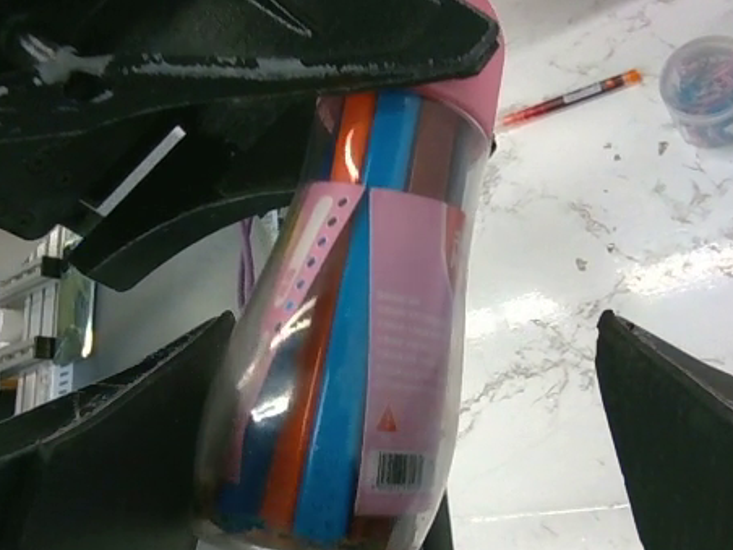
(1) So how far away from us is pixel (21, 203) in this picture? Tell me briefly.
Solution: Maybe 16.8 cm.
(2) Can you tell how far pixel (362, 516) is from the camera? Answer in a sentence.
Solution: That's 10.9 cm.
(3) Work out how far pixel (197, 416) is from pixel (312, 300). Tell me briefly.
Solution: Approximately 3.3 cm.
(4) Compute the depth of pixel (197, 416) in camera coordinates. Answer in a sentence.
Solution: Its depth is about 12.8 cm.
